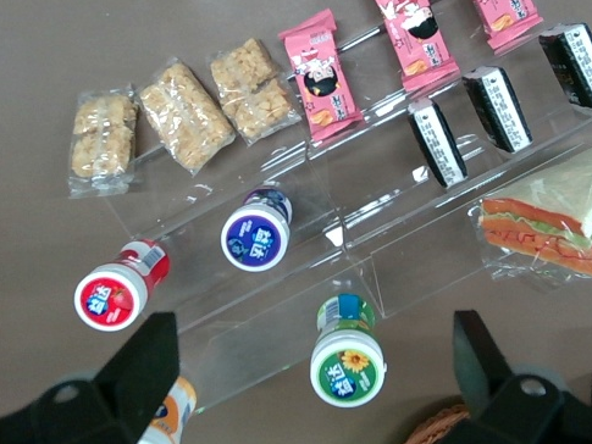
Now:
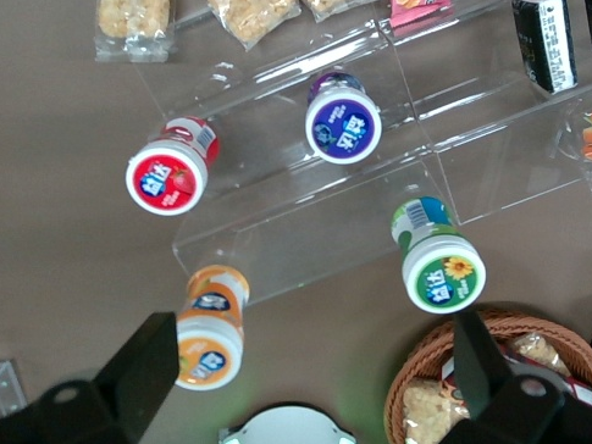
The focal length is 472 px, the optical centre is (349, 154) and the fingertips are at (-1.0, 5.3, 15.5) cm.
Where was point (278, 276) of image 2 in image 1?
[223, 381]
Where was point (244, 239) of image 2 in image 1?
[189, 348]
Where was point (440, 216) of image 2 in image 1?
[354, 311]
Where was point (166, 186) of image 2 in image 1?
[108, 304]
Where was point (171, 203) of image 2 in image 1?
[114, 319]
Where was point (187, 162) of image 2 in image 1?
[124, 282]
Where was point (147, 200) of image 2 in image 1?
[93, 319]
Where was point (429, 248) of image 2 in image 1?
[327, 343]
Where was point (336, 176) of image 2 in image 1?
[270, 281]
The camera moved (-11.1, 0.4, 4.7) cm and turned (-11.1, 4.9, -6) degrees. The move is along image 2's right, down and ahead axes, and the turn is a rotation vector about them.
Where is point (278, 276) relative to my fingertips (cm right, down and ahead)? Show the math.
Match in image 1: (223, 381)
Lens distortion: small
Corrected for the turn = (223, 381) rotated by (11.1, -4.9, 6) degrees = (171, 266)
Parallax in x = 171 - 278 = -107 px
Pixels from centre = 171 - 349 = -178 px
Depth = (focal length × move right - pixels from centre × move ahead) / parallax = (472 × (-11.1) - (-178) × 4.7) / (-107) = (-5239.2 - (-836.6)) / (-107) = -4402.6 / (-107) = 41.1 cm
Right of the camera = (x - centre x) × depth / focal length = (278 - 349) × 41.1 / 472 = -6.2 cm
Down from the camera = (y - centre y) × depth / focal length = (276 - 154) × 41.1 / 472 = 10.6 cm
From the fingertips = (right, down, depth) - fingertips = (-6.2, 10.6, 41.1) - (-1.0, 5.3, 15.5) = (-5.2, 5.3, 25.6) cm
Between the fingers? no
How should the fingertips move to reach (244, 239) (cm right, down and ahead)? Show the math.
Match in image 1: (189, 348)
Lens distortion: small
Corrected for the turn = (189, 348) rotated by (11.1, -4.9, 6) degrees = (138, 234)
Parallax in x = 138 - 244 = -106 px
Pixels from centre = 138 - 349 = -211 px
Depth = (focal length × move right - pixels from centre × move ahead) / parallax = (472 × (-11.1) - (-211) × 4.7) / (-106) = (-5239.2 - (-991.7)) / (-106) = -4247.5 / (-106) = 40.1 cm
Right of the camera = (x - centre x) × depth / focal length = (244 - 349) × 40.1 / 472 = -8.9 cm
Down from the camera = (y - centre y) × depth / focal length = (239 - 154) × 40.1 / 472 = 7.2 cm
From the fingertips = (right, down, depth) - fingertips = (-8.9, 7.2, 40.1) - (-1.0, 5.3, 15.5) = (-7.9, 1.9, 24.6) cm
Between the fingers? no
